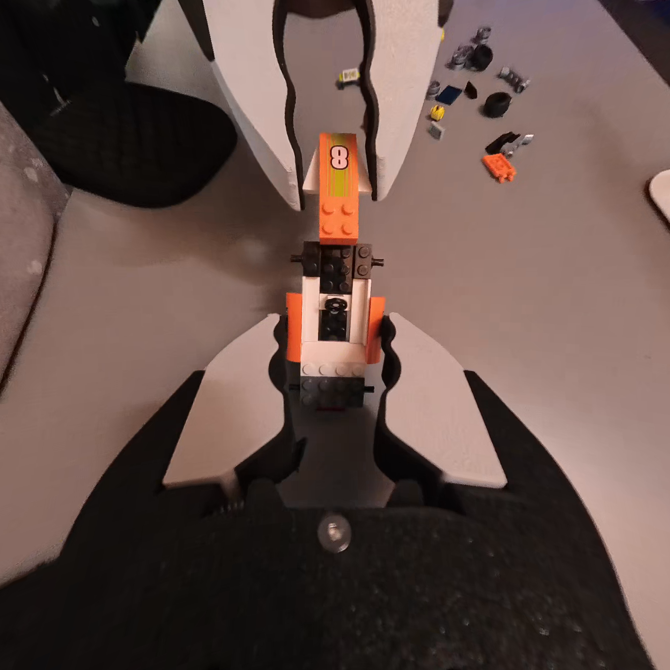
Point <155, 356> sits 18.4 centimetres from the camera.
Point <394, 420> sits 7.5 centimetres from the camera.
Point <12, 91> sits 61.8 centimetres from the camera.
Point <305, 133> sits 26.7 centimetres from the camera.
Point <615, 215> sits 21.5 centimetres from the camera.
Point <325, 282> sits 13.5 centimetres from the camera.
